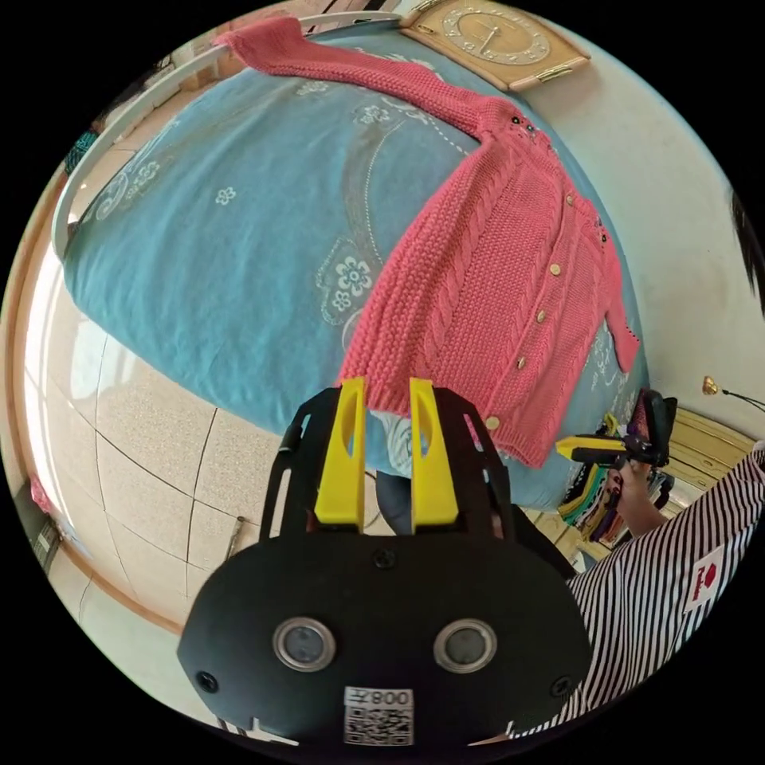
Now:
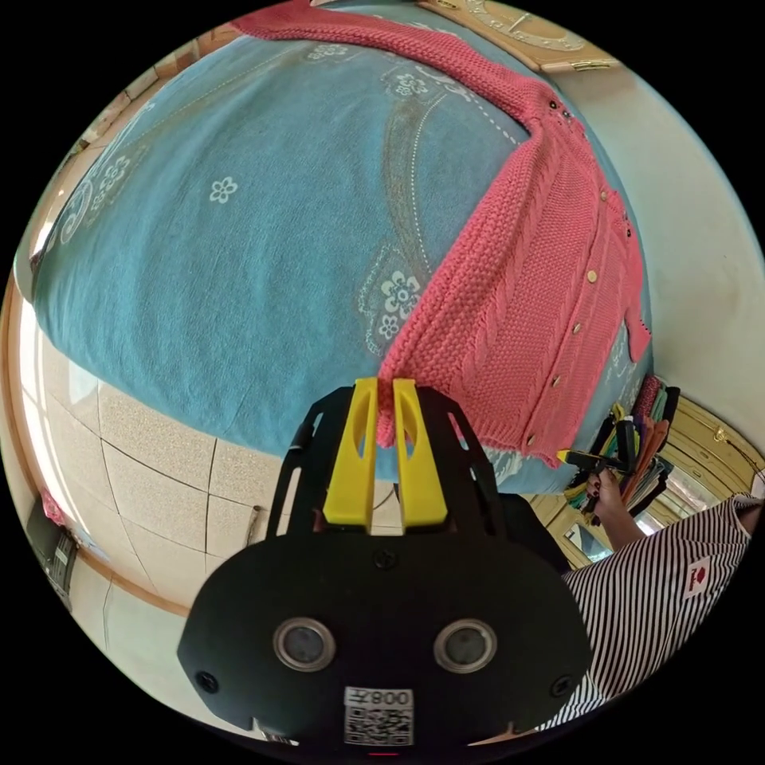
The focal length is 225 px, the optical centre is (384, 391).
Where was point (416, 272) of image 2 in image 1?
[366, 258]
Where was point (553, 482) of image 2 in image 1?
[542, 493]
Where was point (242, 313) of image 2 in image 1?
[227, 283]
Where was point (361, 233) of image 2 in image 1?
[322, 228]
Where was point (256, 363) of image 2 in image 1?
[232, 323]
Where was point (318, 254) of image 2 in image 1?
[288, 242]
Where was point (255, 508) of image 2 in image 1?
[239, 519]
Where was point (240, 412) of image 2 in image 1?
[213, 365]
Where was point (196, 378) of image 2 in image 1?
[184, 333]
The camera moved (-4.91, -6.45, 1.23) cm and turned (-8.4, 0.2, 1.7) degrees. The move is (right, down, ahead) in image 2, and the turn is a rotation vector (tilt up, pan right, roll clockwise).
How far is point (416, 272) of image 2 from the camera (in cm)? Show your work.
Same point in image 1: (366, 258)
Lens distortion: too large to triangulate
Estimated depth ~ 16.8 cm
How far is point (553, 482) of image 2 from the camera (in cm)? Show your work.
Same point in image 1: (542, 493)
Lens distortion: too large to triangulate
Estimated depth ~ 47.9 cm
